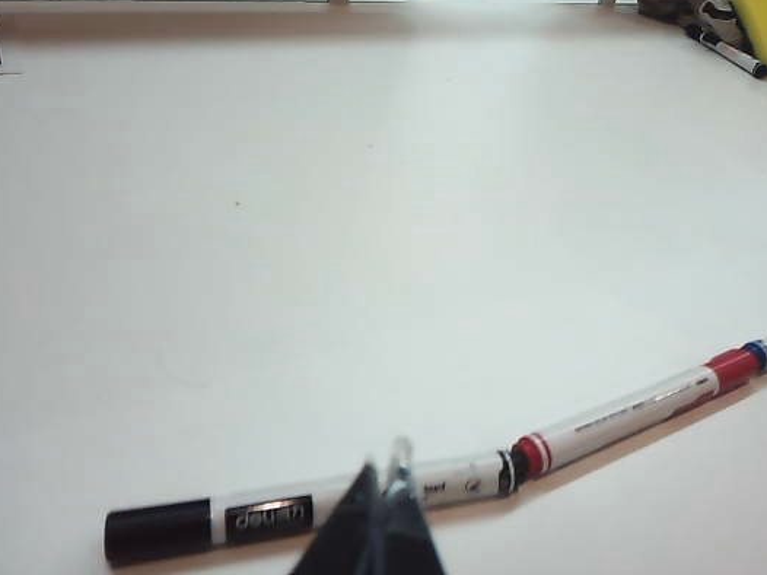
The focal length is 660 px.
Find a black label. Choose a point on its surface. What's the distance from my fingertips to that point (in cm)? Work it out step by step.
Where the fingertips would meet: at (382, 492), depth ≈ 9.5 cm
Black label: at (280, 517), depth ≈ 22.0 cm
Forward = object depth - fingertip depth = 22.0 - 9.5 = 12.5 cm
Right of the fingertips ≈ -4.6 cm
Down from the fingertips ≈ 5.8 cm
Straight-line distance = sqrt(forward^2 + right^2 + down^2) = sqrt(12.5^2 + (-4.6)^2 + 5.8^2) = 14.5 cm
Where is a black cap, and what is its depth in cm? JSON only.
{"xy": [164, 530], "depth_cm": 20.9}
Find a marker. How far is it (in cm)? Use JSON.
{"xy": [712, 41], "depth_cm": 83.1}
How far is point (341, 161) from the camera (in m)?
0.444
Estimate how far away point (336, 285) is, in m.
0.337
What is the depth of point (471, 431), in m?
0.276
